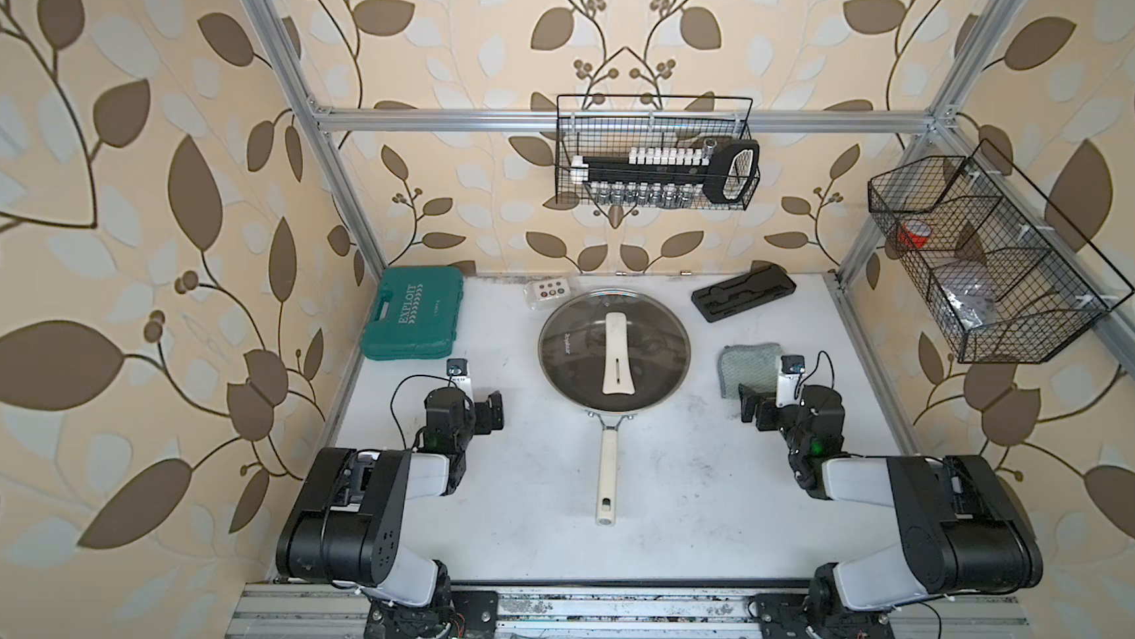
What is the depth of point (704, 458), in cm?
92.3
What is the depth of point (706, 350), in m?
1.107
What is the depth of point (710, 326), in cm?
113.0
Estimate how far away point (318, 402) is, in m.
0.983
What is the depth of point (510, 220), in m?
1.137
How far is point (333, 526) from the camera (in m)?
0.457
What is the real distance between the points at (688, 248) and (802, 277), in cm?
30.2
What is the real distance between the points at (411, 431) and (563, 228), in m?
0.604
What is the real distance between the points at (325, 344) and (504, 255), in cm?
45.2
